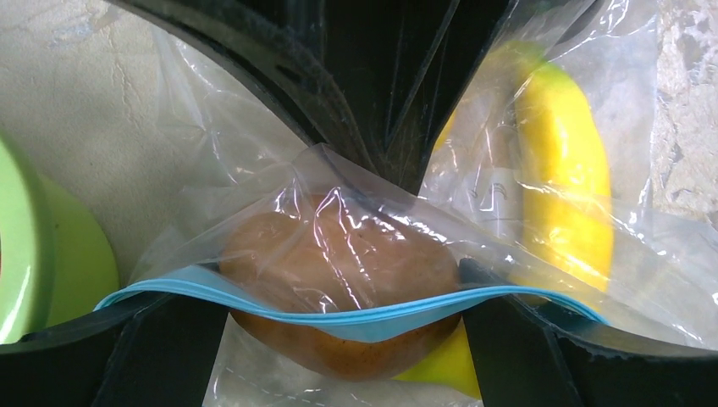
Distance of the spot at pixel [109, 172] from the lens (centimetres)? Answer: 18cm
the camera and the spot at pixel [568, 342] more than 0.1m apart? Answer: no
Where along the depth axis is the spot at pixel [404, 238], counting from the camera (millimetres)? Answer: 119mm
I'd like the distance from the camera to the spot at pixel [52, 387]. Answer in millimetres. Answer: 60mm
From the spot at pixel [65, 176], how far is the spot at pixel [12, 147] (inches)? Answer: 4in
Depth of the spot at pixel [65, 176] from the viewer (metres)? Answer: 0.18m
